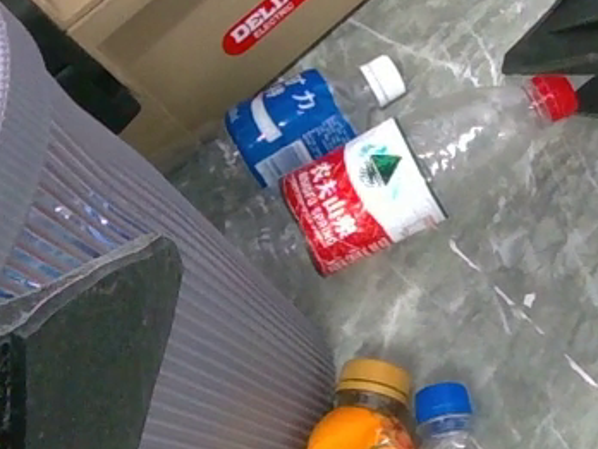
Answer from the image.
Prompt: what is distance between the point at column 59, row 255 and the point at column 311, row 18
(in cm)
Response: Roughly 34.4 centimetres.

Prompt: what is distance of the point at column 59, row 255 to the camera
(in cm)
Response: Somewhere near 23.4 centimetres.

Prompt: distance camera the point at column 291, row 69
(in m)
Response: That's 0.561 metres.

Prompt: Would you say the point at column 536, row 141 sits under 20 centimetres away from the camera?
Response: No

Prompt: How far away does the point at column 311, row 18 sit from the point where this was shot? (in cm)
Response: The depth is 53.0 centimetres.

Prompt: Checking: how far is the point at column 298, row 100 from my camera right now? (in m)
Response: It's 0.473 metres away.

